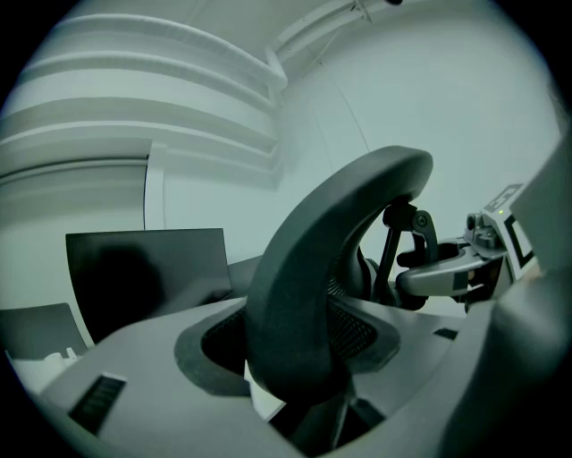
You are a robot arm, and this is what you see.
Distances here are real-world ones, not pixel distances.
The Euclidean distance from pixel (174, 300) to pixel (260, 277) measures 19.7 inches.
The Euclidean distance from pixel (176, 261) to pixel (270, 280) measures 19.5 inches.
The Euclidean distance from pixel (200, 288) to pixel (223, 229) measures 16.4 inches.
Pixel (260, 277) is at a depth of 3.1 inches.
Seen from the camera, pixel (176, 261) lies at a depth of 15.3 inches.
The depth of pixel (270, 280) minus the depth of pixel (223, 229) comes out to -29.0 inches.
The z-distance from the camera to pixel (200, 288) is 18.7 inches.
